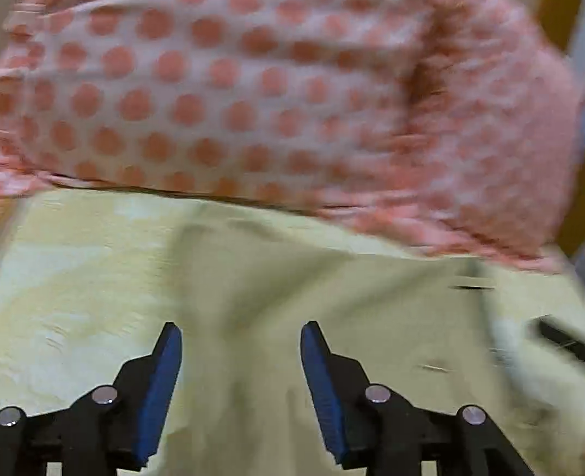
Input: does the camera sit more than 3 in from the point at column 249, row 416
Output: yes
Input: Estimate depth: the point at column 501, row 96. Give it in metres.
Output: around 0.363 m
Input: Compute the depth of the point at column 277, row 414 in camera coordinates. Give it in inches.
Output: around 6.8 in
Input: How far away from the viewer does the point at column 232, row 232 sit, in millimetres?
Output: around 295 mm
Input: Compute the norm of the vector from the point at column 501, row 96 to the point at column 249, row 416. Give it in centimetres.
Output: around 47.0 cm
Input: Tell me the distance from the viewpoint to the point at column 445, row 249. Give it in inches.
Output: around 16.4 in
